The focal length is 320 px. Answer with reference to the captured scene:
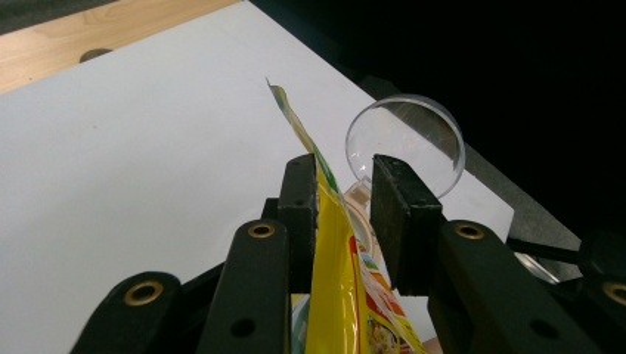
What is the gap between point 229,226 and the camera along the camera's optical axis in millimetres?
303

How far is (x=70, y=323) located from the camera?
0.227m

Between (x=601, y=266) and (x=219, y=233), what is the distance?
412 mm

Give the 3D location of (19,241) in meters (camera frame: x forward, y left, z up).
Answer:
(0.242, 0.223, -0.049)

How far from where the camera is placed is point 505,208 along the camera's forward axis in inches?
17.45

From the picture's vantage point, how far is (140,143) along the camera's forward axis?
31.4 centimetres

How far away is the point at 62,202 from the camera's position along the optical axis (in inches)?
10.41

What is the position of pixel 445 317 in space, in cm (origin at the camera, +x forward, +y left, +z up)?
(7.1, -2.9, -3.1)

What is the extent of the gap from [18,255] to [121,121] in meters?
0.143

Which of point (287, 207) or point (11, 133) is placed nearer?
point (287, 207)

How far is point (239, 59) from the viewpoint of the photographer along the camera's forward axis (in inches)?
16.44

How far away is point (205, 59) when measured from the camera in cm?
39.9

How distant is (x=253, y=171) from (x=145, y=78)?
161 mm

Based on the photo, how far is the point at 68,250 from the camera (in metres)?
0.249

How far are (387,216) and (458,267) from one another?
2.9 centimetres

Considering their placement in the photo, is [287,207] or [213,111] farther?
[213,111]

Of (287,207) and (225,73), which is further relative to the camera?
(225,73)

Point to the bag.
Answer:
[335,251]
